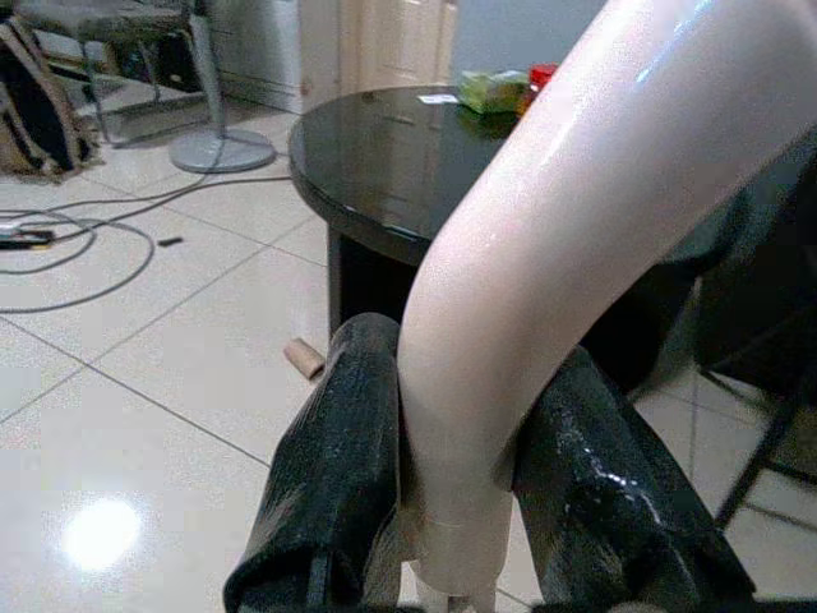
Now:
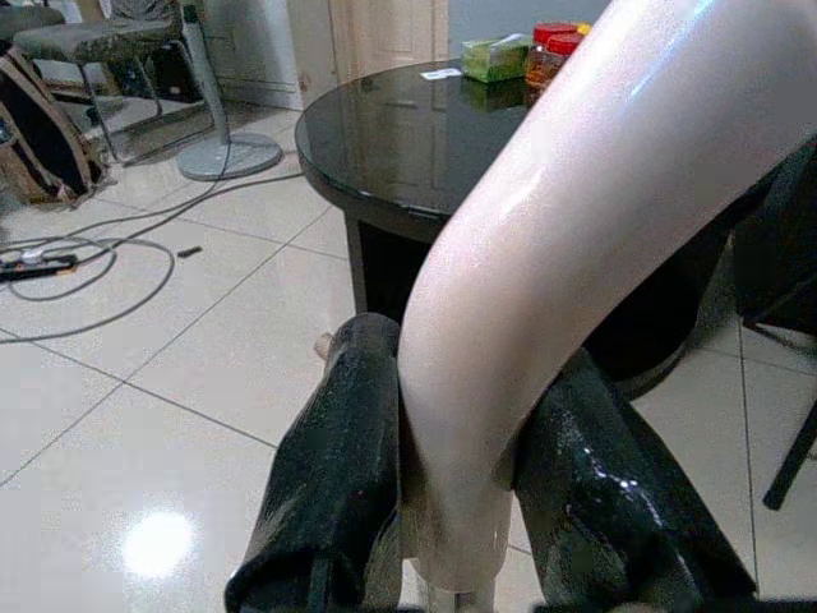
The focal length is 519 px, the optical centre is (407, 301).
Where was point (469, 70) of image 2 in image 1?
[465, 99]
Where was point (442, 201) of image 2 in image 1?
[427, 223]
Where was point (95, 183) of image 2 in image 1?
[82, 161]
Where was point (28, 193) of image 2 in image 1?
[11, 163]
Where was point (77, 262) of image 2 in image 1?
[54, 239]
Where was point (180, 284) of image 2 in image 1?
[157, 272]
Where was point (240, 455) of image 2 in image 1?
[198, 450]
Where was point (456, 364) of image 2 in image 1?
moved
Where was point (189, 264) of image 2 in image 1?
[169, 254]
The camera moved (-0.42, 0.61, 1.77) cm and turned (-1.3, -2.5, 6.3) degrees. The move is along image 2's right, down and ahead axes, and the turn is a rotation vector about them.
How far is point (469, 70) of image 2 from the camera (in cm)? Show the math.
Same point in image 1: (465, 99)
Lens distortion: small
Without the rotation = (465, 99) rotated by (1.3, 2.5, -6.3) degrees = (465, 78)
Parallax in y = 78 − 70 = 8 px, too small to triangulate
Estimated depth ≈ 101.6 cm
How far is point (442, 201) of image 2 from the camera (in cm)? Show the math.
Same point in image 1: (427, 223)
Lens distortion: small
Without the rotation = (427, 223) rotated by (1.3, 2.5, -6.3) degrees = (440, 208)
Parallax in y = 208 − 201 = 7 px, too small to triangulate
Estimated depth ≈ 62.5 cm
